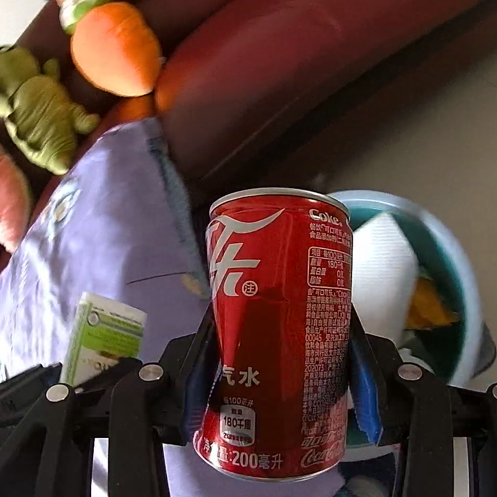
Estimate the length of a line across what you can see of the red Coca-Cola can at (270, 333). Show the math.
True span ≈ 4.0 cm
Edge pixels: (216, 330), (348, 338)
Span in the image = √((348 − 216)² + (338 − 330)²) = 132 px
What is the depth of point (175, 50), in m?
0.809
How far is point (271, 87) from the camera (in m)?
0.530
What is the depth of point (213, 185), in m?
0.608
